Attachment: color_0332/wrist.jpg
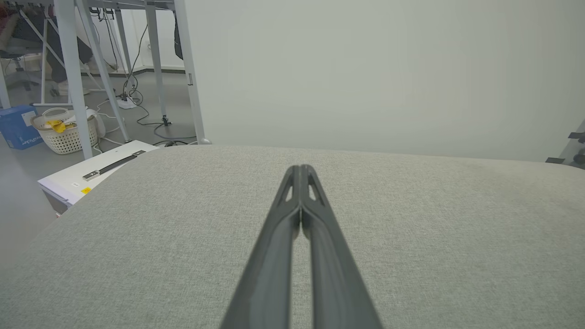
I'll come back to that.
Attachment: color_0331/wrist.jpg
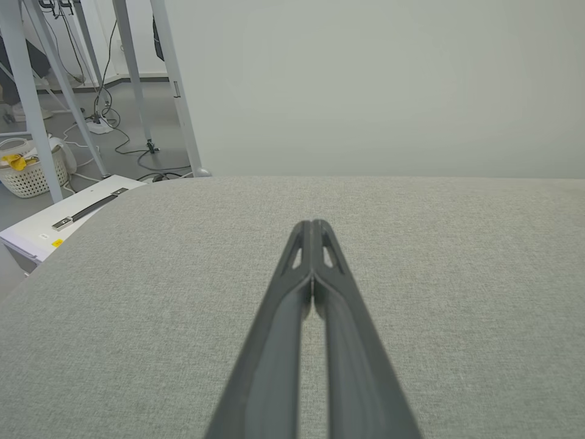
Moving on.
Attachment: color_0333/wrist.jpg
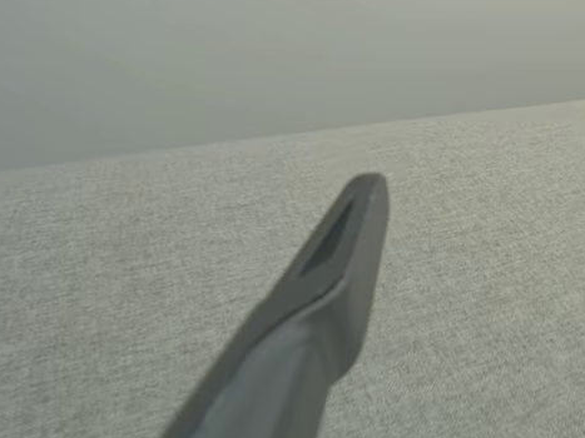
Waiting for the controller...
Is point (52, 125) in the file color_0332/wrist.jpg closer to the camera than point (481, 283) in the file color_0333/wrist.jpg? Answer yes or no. No
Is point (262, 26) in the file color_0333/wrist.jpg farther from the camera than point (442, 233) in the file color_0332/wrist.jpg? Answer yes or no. Yes
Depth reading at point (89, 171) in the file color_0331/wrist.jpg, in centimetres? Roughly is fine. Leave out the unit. 123
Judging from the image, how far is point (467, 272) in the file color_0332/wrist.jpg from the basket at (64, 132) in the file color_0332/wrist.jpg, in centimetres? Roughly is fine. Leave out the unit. 139
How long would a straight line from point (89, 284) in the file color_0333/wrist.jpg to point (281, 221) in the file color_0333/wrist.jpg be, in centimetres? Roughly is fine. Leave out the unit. 6
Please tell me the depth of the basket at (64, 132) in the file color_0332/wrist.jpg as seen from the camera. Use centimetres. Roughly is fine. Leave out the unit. 93
